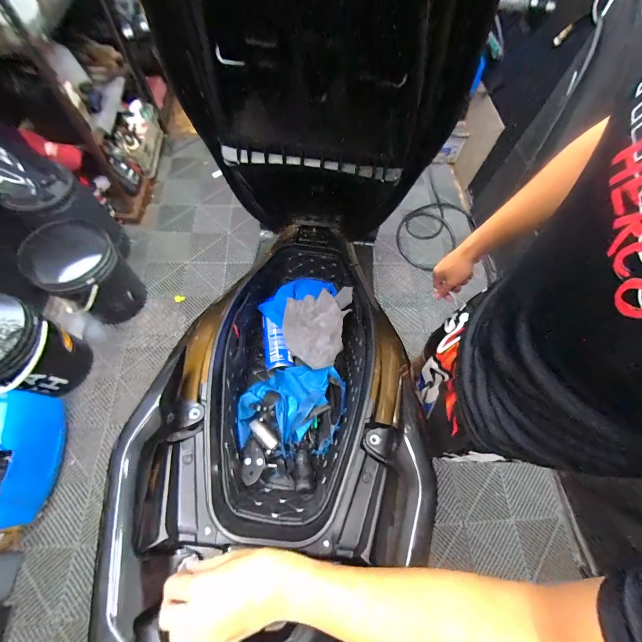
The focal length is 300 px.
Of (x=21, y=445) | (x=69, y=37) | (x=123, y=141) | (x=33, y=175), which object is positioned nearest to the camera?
(x=21, y=445)

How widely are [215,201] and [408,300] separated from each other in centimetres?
125.4

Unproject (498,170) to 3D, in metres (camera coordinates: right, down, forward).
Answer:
(0.996, -0.843, 1.688)

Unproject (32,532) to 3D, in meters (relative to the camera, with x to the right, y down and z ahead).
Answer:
(-1.018, 0.747, 1.062)

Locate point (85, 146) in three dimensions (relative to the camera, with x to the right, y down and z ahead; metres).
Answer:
(-1.103, -0.814, 1.409)

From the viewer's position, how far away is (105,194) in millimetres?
1599

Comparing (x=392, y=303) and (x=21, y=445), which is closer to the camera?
(x=21, y=445)

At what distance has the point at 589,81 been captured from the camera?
3.753ft

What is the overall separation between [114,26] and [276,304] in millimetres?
1562

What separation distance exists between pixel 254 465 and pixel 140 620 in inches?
8.90

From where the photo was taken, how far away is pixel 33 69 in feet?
3.559

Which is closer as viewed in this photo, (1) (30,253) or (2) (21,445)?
(2) (21,445)

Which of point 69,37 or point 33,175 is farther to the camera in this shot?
point 69,37

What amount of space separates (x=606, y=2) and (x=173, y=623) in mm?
1927

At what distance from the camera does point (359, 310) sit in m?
0.746

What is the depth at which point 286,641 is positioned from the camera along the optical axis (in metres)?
0.346

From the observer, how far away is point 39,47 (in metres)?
1.199

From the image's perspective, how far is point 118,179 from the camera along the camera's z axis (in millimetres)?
1619

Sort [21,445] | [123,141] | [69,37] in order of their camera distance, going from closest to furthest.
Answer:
[21,445] < [69,37] < [123,141]

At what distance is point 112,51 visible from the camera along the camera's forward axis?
56.90 inches

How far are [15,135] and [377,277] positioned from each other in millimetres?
1613

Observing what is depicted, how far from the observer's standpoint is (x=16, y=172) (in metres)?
1.135

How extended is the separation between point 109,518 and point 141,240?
5.132 ft
